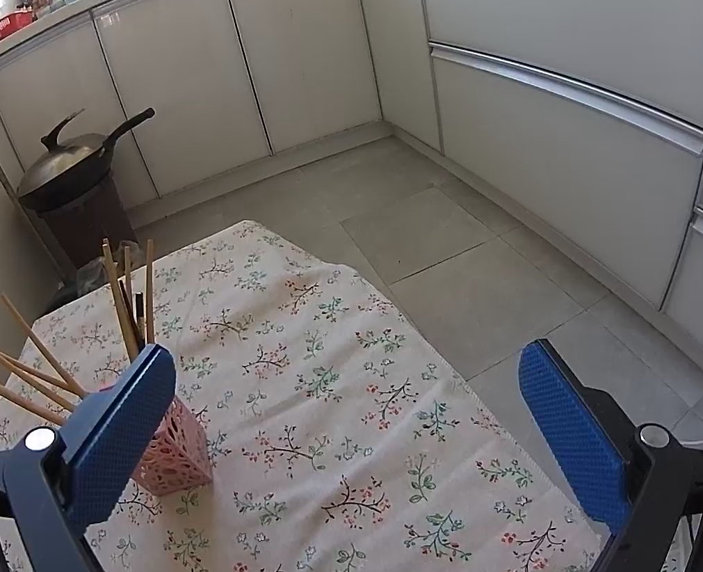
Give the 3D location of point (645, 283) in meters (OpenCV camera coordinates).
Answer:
(0.498, 0.013, 0.604)

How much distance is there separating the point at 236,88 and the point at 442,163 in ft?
2.192

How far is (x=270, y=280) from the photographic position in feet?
1.849

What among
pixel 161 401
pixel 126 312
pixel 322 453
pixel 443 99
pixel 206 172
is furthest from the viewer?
pixel 206 172

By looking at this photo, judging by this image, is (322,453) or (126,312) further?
(322,453)

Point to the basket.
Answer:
(179, 448)

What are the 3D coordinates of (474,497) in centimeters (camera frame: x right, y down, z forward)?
(10.0, 17.8, 31.5)

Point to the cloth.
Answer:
(355, 431)

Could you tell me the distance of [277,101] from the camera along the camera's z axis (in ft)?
4.070

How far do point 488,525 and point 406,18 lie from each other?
1.097 m

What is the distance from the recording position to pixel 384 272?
3.137 feet

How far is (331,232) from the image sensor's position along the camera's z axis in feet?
3.633

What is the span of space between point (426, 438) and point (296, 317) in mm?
226

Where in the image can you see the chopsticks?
(123, 307)

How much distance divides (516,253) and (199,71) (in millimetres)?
1008

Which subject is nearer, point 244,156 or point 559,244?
point 559,244

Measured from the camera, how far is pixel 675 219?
492mm

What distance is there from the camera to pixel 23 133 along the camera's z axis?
0.952 m

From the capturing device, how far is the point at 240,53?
1.102 metres

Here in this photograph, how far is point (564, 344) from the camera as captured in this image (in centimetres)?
70.5
